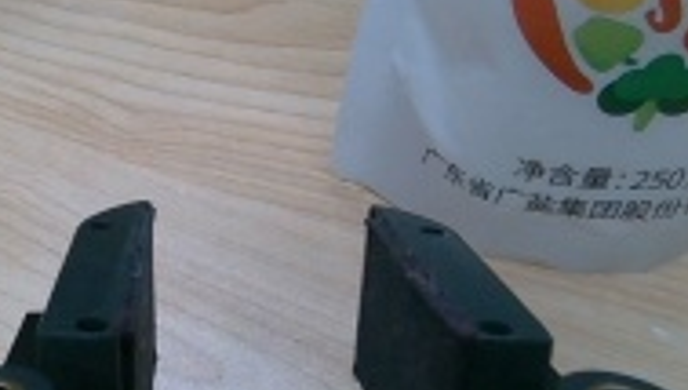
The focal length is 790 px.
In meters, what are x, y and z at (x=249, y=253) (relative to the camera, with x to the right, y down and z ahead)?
(-0.022, 0.013, 0.175)

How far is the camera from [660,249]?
17.6 cm

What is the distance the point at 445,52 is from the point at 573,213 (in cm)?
4.1

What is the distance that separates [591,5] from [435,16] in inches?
1.14

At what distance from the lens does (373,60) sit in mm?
168

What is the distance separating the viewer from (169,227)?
179 mm

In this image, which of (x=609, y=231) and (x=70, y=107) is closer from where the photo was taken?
(x=609, y=231)

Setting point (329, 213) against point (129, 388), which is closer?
point (129, 388)

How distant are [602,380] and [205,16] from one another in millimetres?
196

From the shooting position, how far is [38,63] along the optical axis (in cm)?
22.3

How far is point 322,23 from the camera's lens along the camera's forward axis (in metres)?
0.245

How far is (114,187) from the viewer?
0.187 metres

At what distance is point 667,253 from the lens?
17.8 cm

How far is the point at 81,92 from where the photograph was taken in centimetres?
21.4

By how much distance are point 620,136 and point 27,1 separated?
0.617ft

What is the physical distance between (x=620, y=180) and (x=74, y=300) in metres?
0.114

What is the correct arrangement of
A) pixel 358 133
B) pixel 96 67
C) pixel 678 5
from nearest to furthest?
pixel 678 5, pixel 358 133, pixel 96 67

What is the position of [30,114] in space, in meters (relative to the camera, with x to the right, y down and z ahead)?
(-0.086, -0.022, 0.206)

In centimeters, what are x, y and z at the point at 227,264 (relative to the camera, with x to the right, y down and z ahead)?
(-2.6, 1.5, 17.2)

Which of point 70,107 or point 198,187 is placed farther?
point 70,107

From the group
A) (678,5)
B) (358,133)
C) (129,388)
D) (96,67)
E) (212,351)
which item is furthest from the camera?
(96,67)

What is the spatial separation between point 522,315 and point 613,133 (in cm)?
7.9

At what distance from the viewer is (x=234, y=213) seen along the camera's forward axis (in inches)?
7.24
